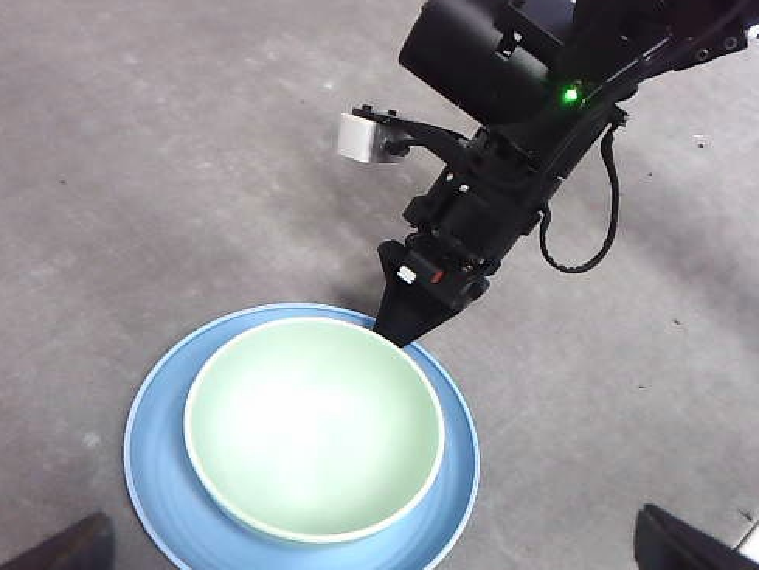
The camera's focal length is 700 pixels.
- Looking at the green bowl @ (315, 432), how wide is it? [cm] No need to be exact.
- 14 centimetres or so.
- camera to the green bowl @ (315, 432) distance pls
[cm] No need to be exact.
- Estimated at 42 centimetres.
